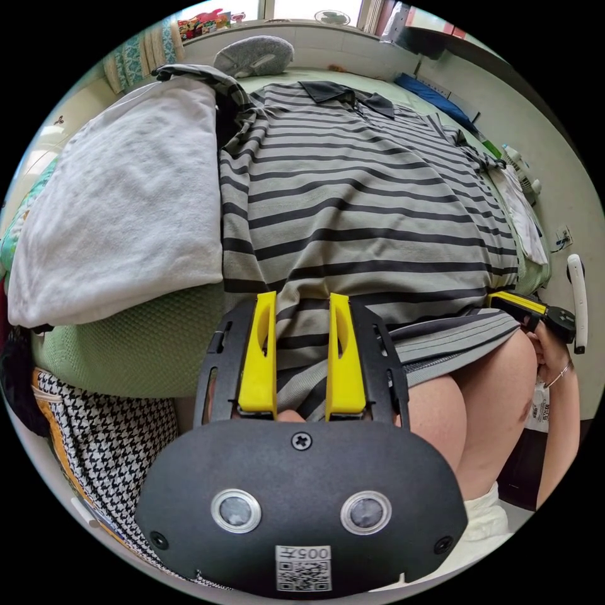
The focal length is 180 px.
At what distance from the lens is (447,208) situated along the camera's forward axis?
0.691ft

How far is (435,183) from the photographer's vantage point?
0.222 metres

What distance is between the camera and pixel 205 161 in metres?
0.114

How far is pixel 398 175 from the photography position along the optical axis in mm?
222

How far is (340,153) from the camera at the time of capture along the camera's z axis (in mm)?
223

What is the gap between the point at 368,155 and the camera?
8.85 inches

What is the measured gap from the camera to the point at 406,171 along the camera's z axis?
0.226m

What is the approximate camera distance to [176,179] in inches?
4.15

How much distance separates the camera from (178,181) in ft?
0.350
